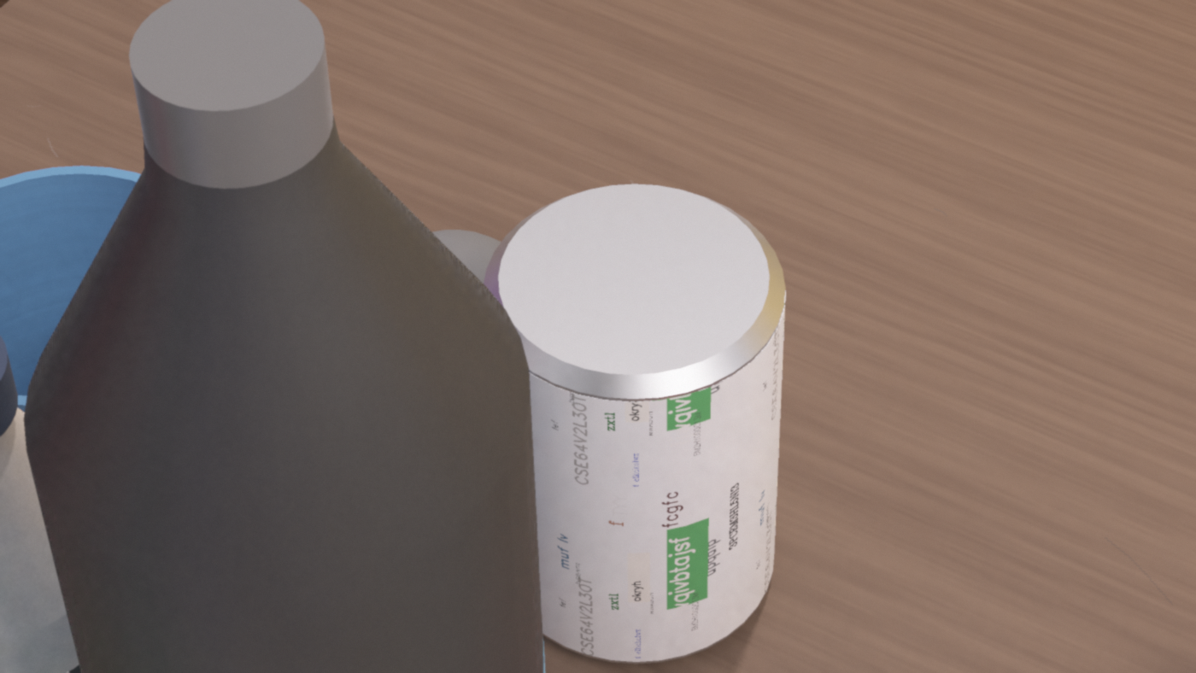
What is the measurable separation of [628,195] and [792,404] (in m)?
0.123

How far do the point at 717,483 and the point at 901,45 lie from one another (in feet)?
0.872

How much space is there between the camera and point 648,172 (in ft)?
2.841

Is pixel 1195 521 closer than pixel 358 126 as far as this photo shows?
Yes

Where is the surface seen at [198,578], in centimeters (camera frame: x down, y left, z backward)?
(4.0, 6.5, -45.5)

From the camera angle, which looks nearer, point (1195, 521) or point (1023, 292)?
point (1195, 521)

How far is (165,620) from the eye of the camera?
46.5cm

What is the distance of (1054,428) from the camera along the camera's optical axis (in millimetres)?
789

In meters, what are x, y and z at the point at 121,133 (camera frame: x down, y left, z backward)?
(-0.064, 0.151, -0.883)

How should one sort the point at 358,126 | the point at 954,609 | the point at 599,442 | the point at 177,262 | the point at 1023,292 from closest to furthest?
the point at 177,262
the point at 599,442
the point at 954,609
the point at 1023,292
the point at 358,126

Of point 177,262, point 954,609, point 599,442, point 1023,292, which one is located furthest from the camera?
point 1023,292

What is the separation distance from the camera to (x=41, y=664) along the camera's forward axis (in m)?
0.594

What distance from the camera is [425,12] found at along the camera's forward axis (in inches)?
36.31

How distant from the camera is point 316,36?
1.410 feet

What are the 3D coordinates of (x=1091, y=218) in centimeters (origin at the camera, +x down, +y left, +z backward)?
(-3.6, -15.0, -84.8)

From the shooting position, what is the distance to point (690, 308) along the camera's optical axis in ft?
2.197

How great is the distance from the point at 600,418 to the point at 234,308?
0.230m

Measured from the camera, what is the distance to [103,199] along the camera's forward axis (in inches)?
28.61

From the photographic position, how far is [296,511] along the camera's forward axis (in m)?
0.451

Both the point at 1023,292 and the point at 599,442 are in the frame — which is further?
the point at 1023,292

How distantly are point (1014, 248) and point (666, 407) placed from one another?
0.710 feet

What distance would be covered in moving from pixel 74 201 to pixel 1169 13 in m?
0.382

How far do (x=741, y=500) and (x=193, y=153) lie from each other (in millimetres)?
297
